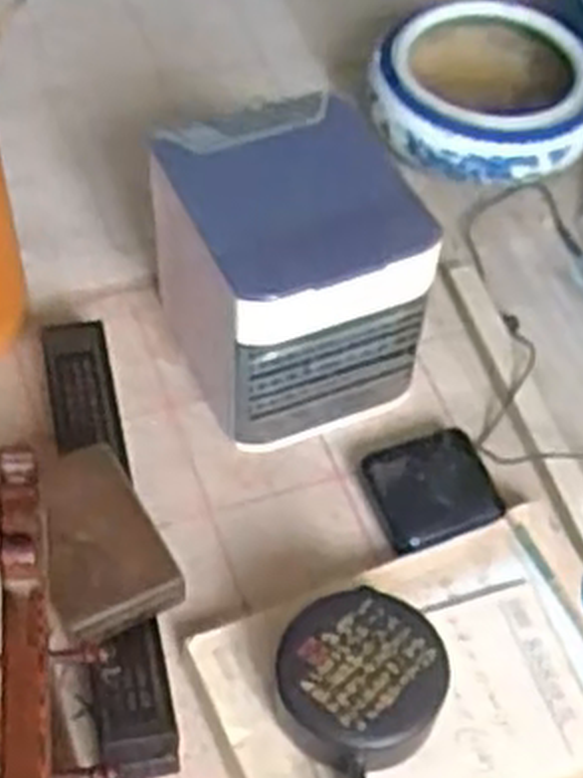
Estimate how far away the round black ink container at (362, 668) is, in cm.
68.8
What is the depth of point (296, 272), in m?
0.744
